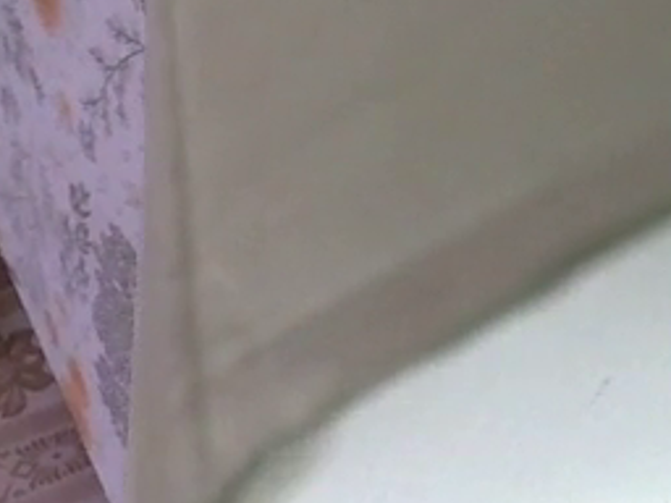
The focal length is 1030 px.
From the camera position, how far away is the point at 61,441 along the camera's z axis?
0.665 metres

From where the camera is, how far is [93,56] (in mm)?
366

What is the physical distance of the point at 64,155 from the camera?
437 millimetres

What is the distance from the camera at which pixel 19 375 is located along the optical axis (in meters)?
0.675

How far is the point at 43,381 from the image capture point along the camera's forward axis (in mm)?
679

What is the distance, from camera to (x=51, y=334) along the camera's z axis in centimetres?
57.1
